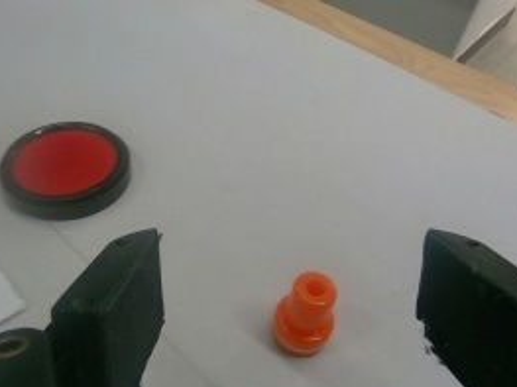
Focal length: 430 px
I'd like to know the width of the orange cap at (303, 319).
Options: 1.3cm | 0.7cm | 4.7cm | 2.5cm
2.5cm
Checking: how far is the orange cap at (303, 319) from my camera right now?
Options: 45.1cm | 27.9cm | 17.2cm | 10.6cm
17.2cm
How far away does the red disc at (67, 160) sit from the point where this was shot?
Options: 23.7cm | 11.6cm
23.7cm
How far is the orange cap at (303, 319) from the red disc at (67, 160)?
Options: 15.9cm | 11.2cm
15.9cm
